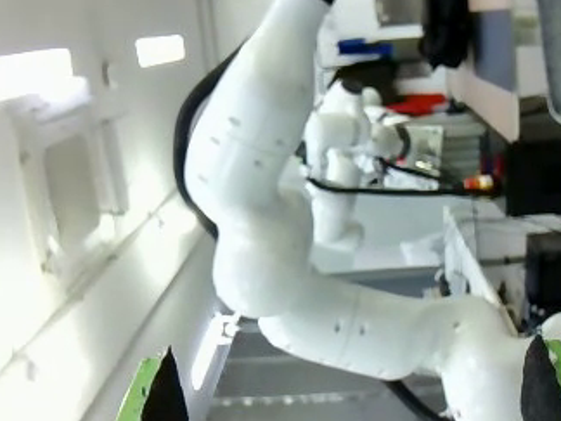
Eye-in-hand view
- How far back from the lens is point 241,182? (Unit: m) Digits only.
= 0.63
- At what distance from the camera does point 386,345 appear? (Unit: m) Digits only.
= 0.75
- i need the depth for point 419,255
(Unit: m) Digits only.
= 2.87
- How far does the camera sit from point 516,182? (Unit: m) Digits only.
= 1.81
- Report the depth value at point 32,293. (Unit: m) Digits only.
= 2.49
